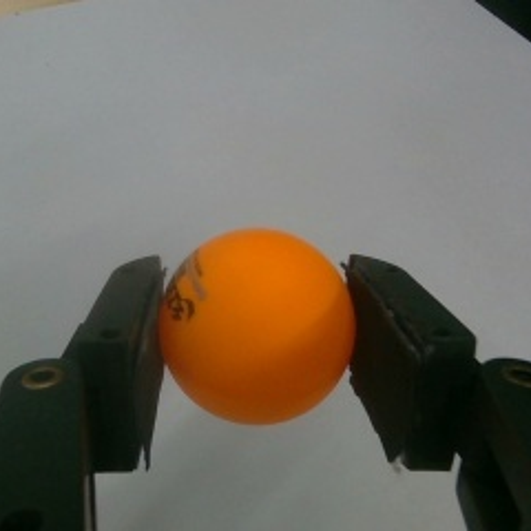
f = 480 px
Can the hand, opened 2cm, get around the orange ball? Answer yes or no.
No.
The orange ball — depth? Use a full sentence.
The distance from the camera to the orange ball is 7.2cm.
